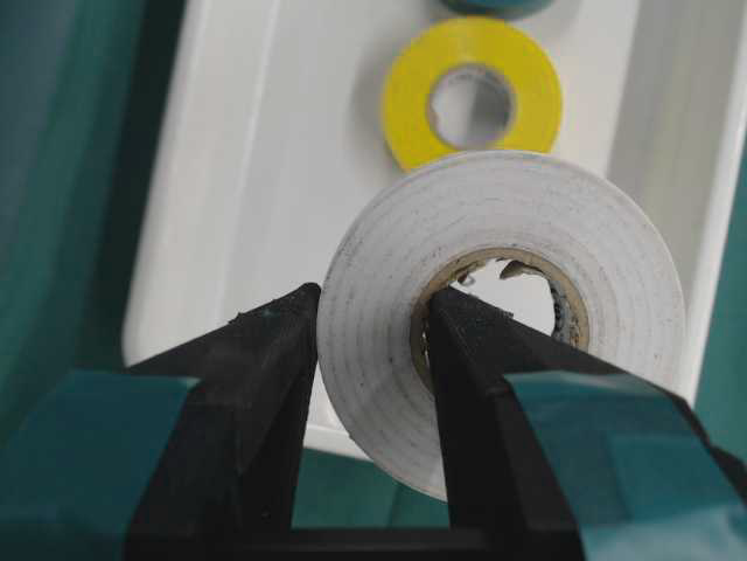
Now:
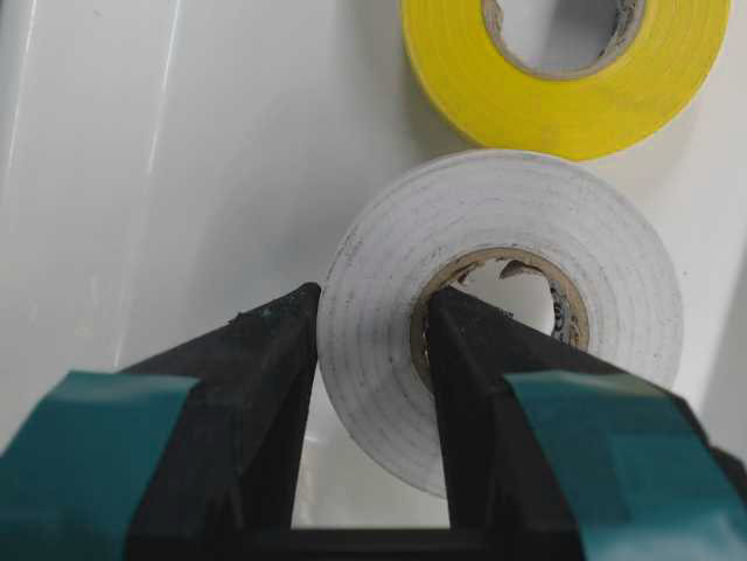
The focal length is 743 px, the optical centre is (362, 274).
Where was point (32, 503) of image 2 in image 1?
on the gripper
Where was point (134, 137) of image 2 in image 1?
[226, 190]
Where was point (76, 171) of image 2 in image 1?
[197, 208]
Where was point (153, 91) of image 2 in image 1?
[236, 163]
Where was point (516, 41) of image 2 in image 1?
[447, 130]
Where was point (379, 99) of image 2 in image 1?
[370, 165]
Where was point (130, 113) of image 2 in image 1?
[224, 176]
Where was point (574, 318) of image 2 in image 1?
moved
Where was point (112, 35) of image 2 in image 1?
[217, 132]
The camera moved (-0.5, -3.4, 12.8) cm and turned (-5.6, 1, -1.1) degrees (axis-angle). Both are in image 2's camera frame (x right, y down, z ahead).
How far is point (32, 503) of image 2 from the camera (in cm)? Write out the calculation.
Match in image 1: it moves with the camera, so can't triangulate
Depth by eye: about 9.0 cm
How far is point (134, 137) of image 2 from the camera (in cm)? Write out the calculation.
Match in image 1: (226, 190)
Lens distortion: small
Without the rotation = (226, 190) rotated by (5.6, -1, 1.1) degrees = (213, 112)
Disparity in x = 213 - 134 = 79 px
Pixels from centre = 213 - 362 = -149 px
Depth = (focal length * move right - pixels from centre * move ahead) / disparity = (743 * (-0.5) - (-149) * 12.8) / 79 = (-371.5 - (-1907.2)) / 79 = 1535.7 / 79 = 19.4 cm
